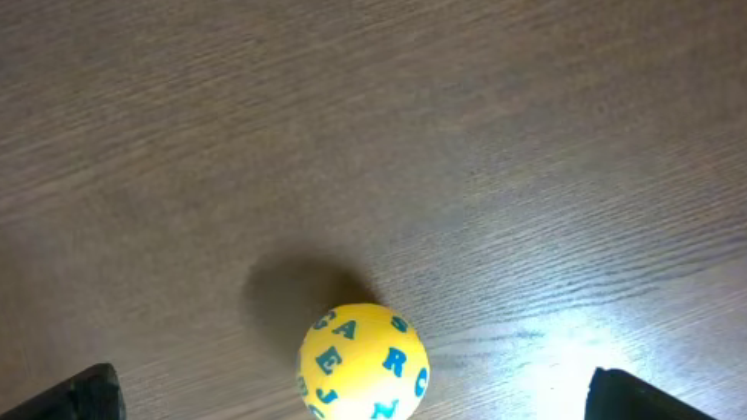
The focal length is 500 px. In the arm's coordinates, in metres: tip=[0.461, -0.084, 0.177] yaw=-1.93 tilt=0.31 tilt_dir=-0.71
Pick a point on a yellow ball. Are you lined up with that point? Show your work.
Yellow ball: pixel (362, 365)
Where the gripper would land: (326, 228)
Error right in the picture ≈ 0.014 m
Error up in the picture ≈ -0.054 m
Picture right, in the arm's axes = (cos(yaw), sin(yaw)) = (cos(-1.93), sin(-1.93)) = (-0.352, -0.936)
Picture up, in the arm's axes = (-sin(yaw), cos(yaw)) = (0.936, -0.352)
Move = error right × picture right + error up × picture up = 0.014 × (-0.352, -0.936) + (-0.054) × (0.936, -0.352) = (-0.055, 0.006) m
Target = tip + move = (0.461, -0.084) + (-0.055, 0.006) = (0.406, -0.078) m
Length of the move = √((-0.055)² + 0.006²) = 0.055 m
Lined up (within 0.02 m)? 0.055 ≥ 0.02, so no
